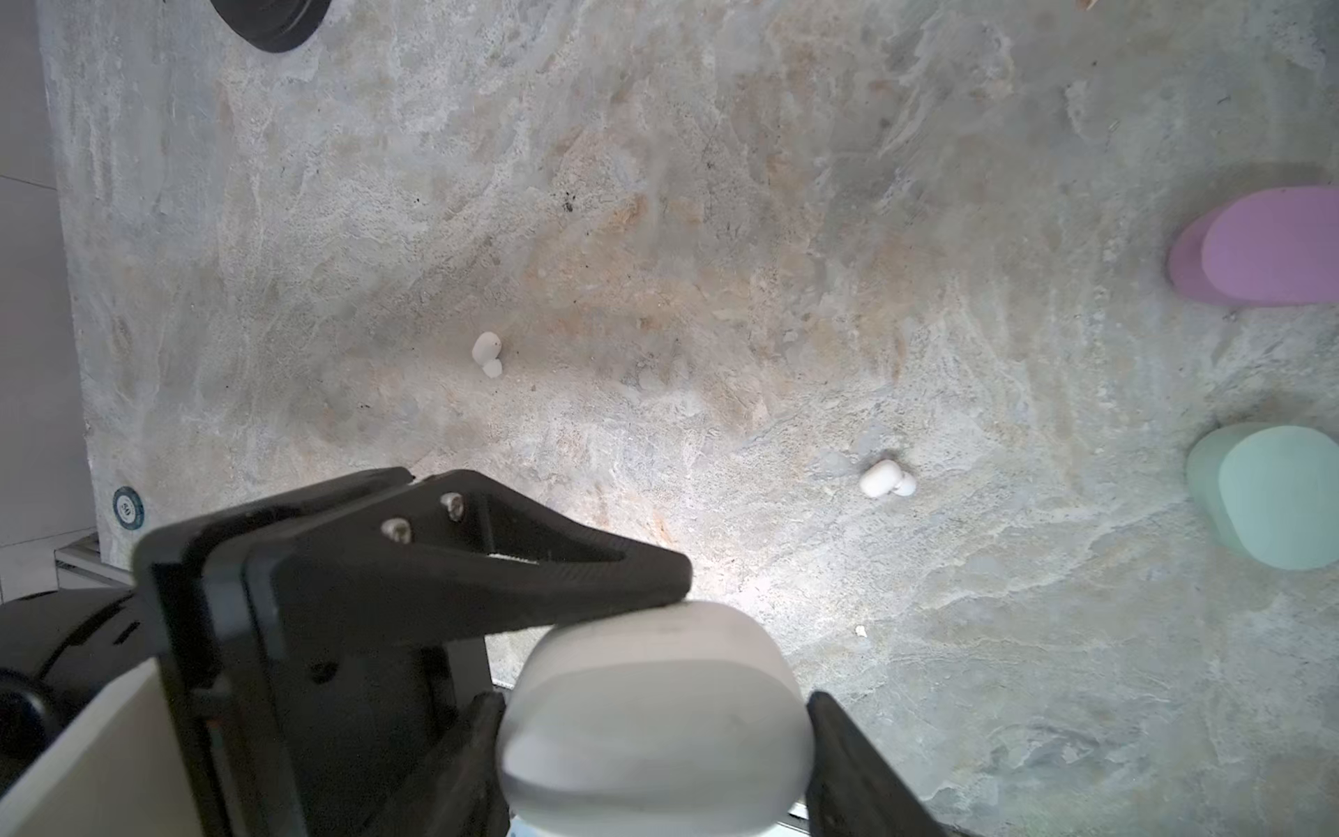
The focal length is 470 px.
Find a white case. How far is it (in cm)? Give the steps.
Location: (653, 652)
Edges: (503, 719), (809, 719)
Size in the image = 809 - 503 = 306 px
Physical size ~ 5.5 cm
Depth = focal length * physical size / size in the image = 470 * 5.5 / 306 = 8.4 cm
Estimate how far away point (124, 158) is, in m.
0.40
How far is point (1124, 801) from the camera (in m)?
0.25
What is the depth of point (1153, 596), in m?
0.23
